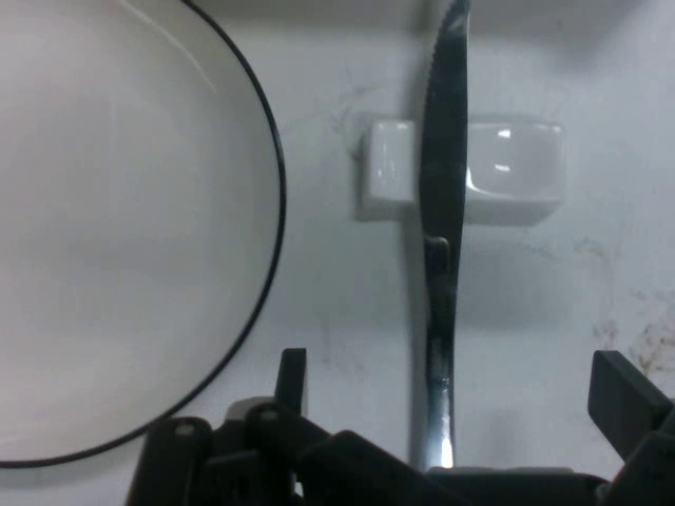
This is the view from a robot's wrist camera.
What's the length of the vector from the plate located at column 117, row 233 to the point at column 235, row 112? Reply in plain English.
I get 6.2 cm.
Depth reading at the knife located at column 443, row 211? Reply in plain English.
About 22.4 cm.
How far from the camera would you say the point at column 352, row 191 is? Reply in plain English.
23.8 cm or so.
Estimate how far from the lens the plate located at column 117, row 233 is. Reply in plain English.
About 23.4 cm.
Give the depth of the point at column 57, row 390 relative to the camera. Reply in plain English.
Its depth is about 22.2 cm.
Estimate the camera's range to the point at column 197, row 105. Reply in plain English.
Maybe 23.6 cm.
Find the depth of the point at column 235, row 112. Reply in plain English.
The depth is 23.1 cm.
